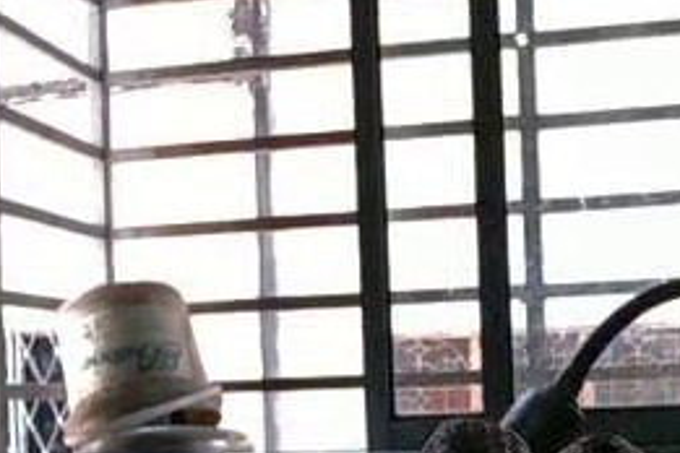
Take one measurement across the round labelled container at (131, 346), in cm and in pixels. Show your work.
Actual size ~ 15.7 cm
Opposite edges: (121, 285), (145, 424)
Apparent size = sqrt((145 - 121)**2 + (424 - 285)**2) = 141 px
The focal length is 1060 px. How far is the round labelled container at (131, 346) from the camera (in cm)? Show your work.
Depth = focal length * actual size / apparent size = 1060 * 15.7 / 141 = 118.0 cm
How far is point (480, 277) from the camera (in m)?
0.948
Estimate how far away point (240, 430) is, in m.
1.197
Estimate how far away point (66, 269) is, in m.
1.218
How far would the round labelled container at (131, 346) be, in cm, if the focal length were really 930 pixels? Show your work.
Depth = focal length * actual size / apparent size = 930 * 15.7 / 141 = 103.6 cm
